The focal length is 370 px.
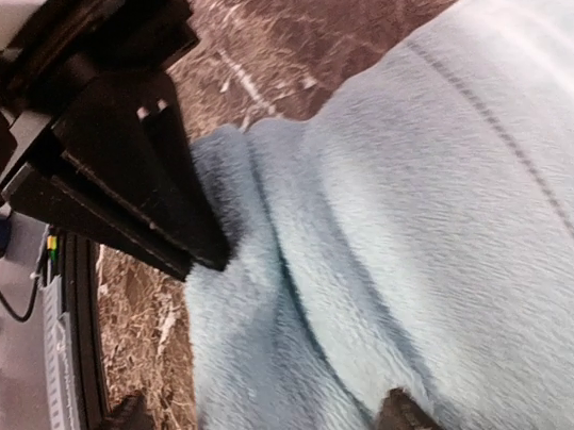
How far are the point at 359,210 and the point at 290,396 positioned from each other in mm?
64

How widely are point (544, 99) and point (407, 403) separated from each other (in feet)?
0.35

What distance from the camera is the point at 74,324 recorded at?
26.7cm

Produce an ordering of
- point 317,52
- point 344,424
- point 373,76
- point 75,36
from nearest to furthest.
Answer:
1. point 75,36
2. point 344,424
3. point 373,76
4. point 317,52

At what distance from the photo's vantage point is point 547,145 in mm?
95

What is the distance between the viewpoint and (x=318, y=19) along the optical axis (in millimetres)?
190

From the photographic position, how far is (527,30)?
10.8 centimetres

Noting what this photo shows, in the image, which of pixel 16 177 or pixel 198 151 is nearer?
pixel 16 177

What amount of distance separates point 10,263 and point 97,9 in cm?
63.2

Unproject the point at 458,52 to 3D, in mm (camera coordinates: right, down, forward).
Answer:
(68, -63, 123)

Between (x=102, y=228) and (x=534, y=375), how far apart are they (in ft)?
0.43

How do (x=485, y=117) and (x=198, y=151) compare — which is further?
(x=198, y=151)

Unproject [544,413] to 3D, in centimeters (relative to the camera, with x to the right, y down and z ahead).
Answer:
(6.8, 5.0, 6.9)

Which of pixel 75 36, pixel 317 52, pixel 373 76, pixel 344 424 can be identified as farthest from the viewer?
pixel 317 52

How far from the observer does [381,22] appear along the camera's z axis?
16.1 centimetres

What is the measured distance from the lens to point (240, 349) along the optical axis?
0.354 feet

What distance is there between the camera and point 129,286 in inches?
8.88

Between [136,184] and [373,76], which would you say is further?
[373,76]

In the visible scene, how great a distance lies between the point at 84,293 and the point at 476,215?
290 mm

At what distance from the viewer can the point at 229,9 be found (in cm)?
26.4

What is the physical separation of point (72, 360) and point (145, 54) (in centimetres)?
26.4

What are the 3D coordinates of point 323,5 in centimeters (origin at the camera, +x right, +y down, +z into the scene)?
(2.3, -12.4, 19.2)

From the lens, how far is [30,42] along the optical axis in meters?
0.07
